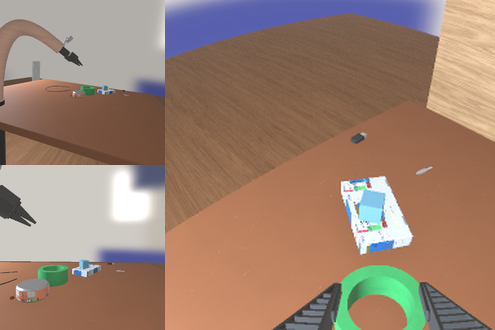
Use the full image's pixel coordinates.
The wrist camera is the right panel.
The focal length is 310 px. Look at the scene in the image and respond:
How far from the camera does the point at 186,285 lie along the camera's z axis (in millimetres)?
379

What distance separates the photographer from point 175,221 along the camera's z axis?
1.608 m

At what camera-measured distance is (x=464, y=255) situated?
0.410 metres

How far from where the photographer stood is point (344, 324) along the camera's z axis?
0.964 feet

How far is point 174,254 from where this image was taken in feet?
1.378

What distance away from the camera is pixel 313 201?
50.5 cm

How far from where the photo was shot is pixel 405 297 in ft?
1.104

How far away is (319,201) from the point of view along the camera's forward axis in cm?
50.5

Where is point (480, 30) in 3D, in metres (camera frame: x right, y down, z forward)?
(0.370, -0.355, 0.667)
